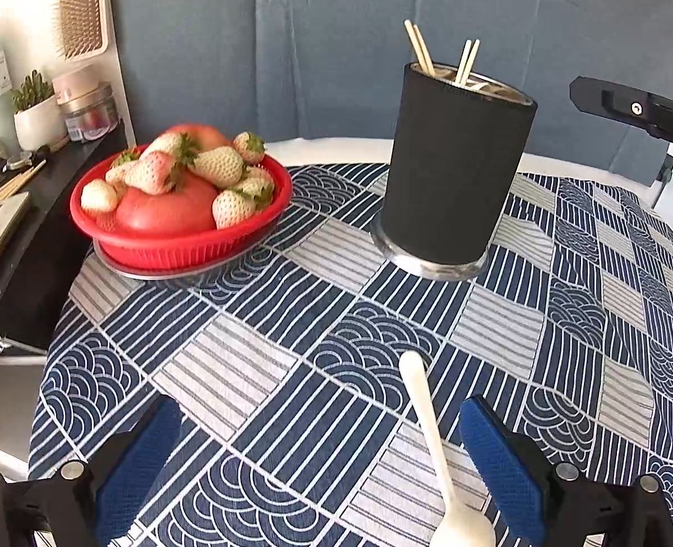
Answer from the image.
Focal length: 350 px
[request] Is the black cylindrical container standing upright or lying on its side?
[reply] standing upright
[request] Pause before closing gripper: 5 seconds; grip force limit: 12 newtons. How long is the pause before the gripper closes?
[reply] 5 seconds
[request] quick check: the spot at column 290, row 221 or the spot at column 438, row 409 closer to cam?
[reply] the spot at column 438, row 409
[request] Say which is nearer to the lens: the tabletop near column 263, row 294 or the spoon near column 461, row 540.
[reply] the spoon
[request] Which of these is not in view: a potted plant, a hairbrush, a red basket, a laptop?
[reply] laptop
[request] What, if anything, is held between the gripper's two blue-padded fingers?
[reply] nothing is gripped
